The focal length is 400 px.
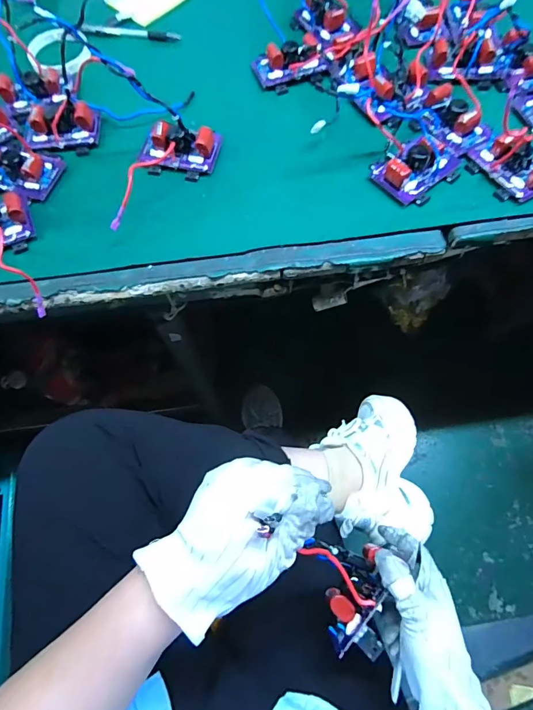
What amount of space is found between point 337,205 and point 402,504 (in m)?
0.397

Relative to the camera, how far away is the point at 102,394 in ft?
2.779

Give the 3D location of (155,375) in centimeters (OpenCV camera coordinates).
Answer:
(-25.0, 4.6, 90.6)

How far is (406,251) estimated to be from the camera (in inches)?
18.10

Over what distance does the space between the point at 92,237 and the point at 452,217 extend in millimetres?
428

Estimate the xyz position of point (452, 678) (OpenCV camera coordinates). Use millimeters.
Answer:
(142, 247, 308)

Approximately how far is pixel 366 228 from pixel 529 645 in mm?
1027

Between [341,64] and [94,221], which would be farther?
[341,64]

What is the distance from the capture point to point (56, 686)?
26.2 cm

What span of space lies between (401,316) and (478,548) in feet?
2.102

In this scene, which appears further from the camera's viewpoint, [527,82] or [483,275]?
[483,275]

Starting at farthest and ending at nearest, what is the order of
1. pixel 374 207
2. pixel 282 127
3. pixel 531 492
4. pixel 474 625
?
pixel 531 492 > pixel 474 625 > pixel 282 127 > pixel 374 207

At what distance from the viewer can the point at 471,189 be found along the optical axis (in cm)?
48.7

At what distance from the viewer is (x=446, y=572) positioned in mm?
964

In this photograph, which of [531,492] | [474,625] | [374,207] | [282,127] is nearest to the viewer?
[374,207]

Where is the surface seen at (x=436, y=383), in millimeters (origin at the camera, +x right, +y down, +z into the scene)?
(508, 85, 1206)

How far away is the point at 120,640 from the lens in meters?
0.261

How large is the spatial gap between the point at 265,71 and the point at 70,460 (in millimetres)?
577

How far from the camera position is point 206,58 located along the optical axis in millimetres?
599

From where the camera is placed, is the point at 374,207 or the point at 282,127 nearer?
the point at 374,207

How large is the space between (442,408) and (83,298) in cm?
105.5

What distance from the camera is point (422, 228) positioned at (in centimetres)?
47.1

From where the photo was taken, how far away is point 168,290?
0.463 m
